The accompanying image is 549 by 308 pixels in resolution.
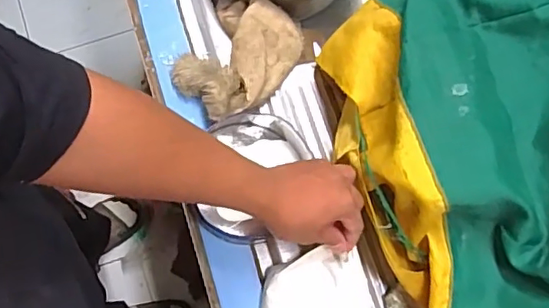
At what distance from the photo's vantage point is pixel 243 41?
724mm

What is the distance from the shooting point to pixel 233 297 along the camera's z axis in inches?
25.99

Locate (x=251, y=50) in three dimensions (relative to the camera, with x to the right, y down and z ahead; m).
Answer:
(-0.032, -0.136, 0.713)

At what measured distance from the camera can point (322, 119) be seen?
722 mm

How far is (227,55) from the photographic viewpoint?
760 mm

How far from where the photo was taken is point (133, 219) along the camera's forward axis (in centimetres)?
145.0

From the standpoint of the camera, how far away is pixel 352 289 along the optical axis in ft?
2.127

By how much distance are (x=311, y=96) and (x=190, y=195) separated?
30.6 centimetres

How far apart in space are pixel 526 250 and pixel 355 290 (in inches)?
7.17

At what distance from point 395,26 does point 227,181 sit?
310mm

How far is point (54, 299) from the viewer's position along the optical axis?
0.424 meters

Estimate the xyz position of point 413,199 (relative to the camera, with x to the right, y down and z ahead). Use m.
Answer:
(0.138, 0.044, 0.578)

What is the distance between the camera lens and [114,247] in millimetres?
1443

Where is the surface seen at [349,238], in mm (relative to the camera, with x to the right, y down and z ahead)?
(78, 89, 614)

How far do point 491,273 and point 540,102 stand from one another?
0.614 feet

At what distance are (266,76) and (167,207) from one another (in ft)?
2.784

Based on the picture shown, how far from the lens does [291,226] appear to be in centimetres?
55.2
